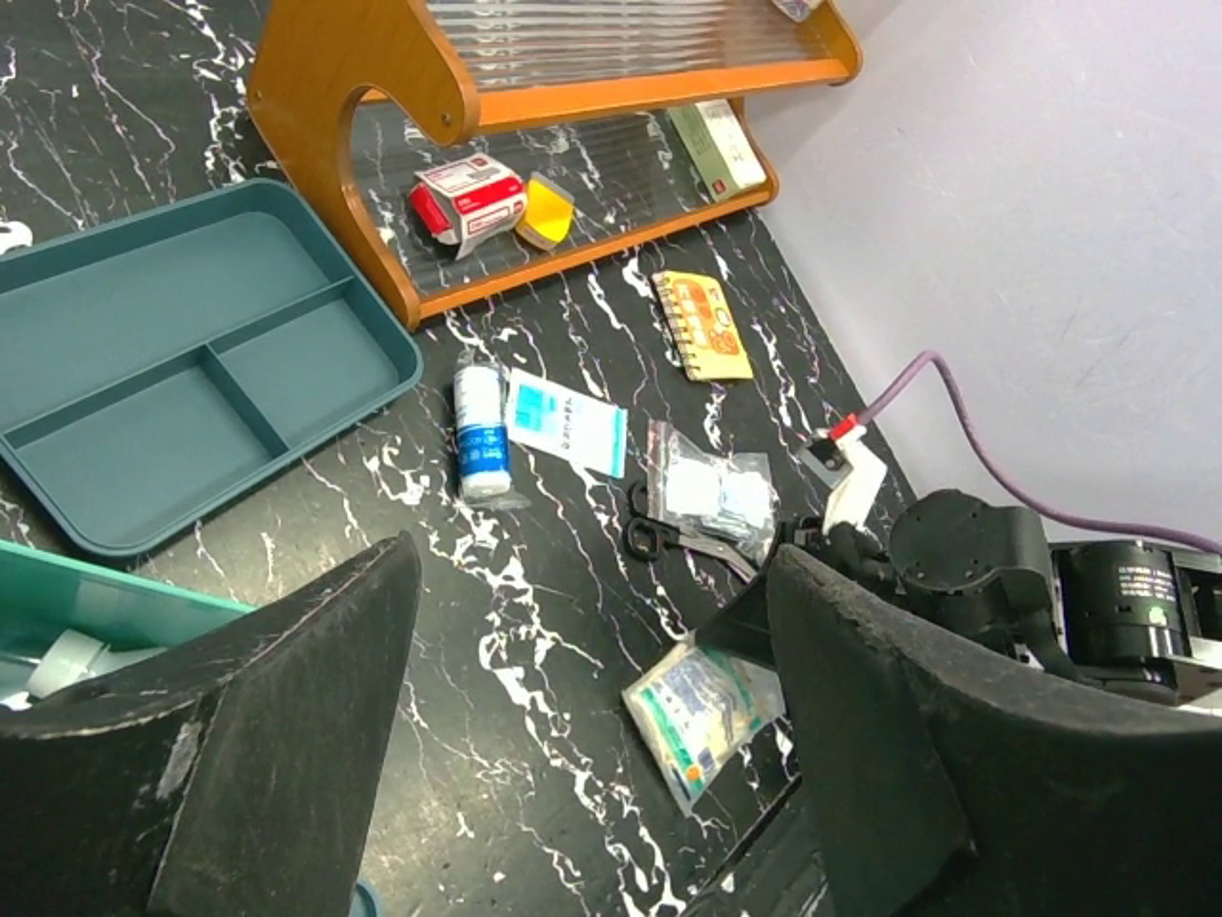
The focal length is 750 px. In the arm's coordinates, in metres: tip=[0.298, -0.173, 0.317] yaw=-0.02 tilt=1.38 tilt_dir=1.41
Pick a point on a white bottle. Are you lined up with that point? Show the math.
White bottle: pixel (485, 478)
Spot straight below the gripper: (240, 721)
Error right in the picture ≈ 0.109 m
Error up in the picture ≈ 0.151 m
Picture right, in the arm's axes = (cos(yaw), sin(yaw)) = (cos(-0.02), sin(-0.02)) = (1.000, -0.020)
Picture up, in the arm's axes = (-sin(yaw), cos(yaw)) = (0.020, 1.000)
Move = error right · picture right + error up · picture up = 0.109 · (1.000, -0.020) + 0.151 · (0.020, 1.000) = (0.112, 0.149) m
Goal = tip + move = (0.298, -0.173) + (0.112, 0.149) = (0.410, -0.024) m
Length of the move = √(0.112² + 0.149²) = 0.186 m
Lined up (within 0.02 m)? 0.186 ≥ 0.02, so no
